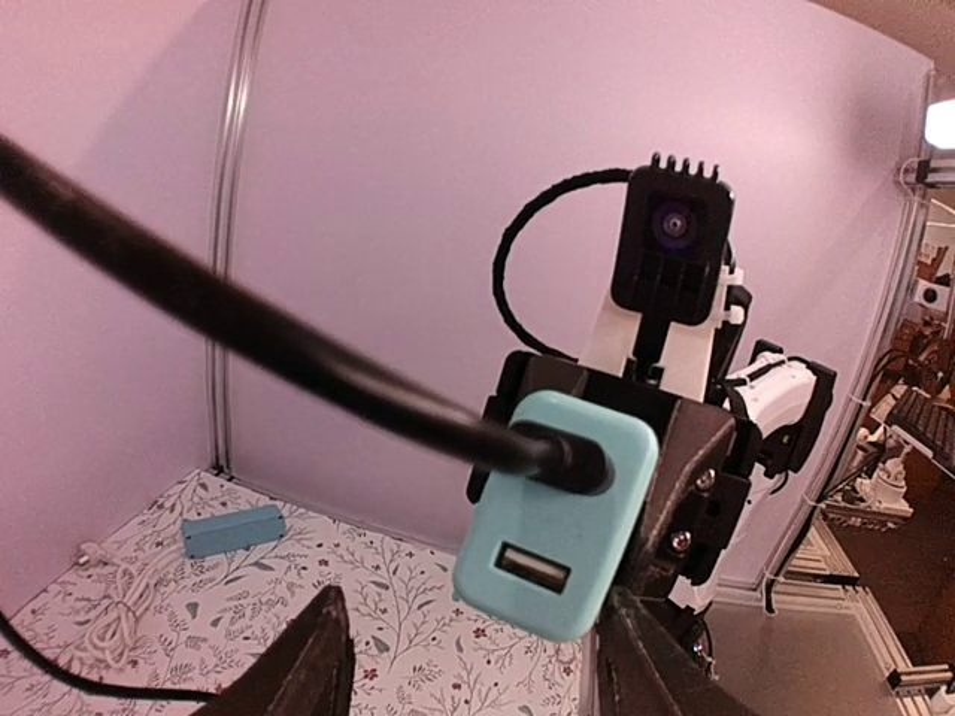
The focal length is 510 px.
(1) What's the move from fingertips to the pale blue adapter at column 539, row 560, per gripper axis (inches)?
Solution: Right 0.4 in, up 1.0 in, back 0.3 in
